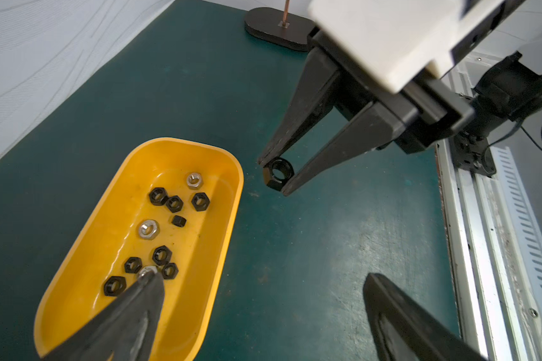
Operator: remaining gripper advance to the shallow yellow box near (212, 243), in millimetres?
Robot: 159 mm forward.
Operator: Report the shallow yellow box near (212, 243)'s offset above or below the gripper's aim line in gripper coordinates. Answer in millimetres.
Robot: Move 141 mm down.
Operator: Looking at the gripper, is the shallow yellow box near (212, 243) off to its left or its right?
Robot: Easy: left.
